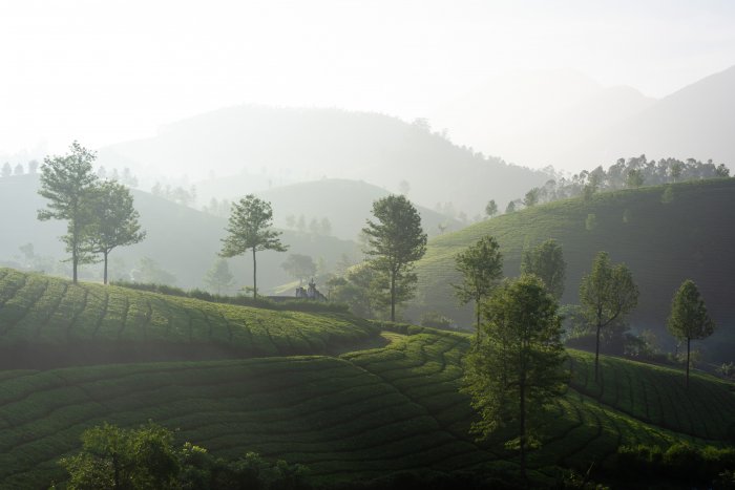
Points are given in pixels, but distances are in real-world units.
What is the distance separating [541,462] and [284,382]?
2141cm

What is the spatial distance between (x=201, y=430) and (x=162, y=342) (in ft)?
51.1

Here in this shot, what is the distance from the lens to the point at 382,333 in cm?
7206

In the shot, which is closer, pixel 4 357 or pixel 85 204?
pixel 4 357

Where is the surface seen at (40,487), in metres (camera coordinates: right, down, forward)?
(-16.78, 12.44, 27.17)

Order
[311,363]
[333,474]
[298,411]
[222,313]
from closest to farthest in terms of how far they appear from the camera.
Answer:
[333,474], [298,411], [311,363], [222,313]

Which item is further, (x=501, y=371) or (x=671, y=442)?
(x=671, y=442)

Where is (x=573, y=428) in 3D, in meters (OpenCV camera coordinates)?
(17.90, 15.94, 45.97)

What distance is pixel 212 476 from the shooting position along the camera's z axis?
29.5 m

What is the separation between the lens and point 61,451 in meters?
30.8

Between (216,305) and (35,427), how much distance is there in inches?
1231

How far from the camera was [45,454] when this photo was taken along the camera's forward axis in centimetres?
3003

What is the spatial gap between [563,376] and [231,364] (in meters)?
27.5

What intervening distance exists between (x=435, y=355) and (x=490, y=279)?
12.2 metres

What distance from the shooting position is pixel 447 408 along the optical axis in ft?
151

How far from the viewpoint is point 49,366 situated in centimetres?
4262

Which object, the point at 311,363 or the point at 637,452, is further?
the point at 311,363

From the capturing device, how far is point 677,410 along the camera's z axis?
6150cm

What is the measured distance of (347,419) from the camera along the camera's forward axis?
4150 centimetres

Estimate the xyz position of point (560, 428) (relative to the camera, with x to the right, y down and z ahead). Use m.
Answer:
(16.50, 15.74, 45.38)

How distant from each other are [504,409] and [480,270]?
28.4 meters

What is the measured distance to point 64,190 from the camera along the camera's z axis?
65.2 metres

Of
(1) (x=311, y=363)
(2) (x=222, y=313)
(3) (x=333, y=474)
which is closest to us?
(3) (x=333, y=474)
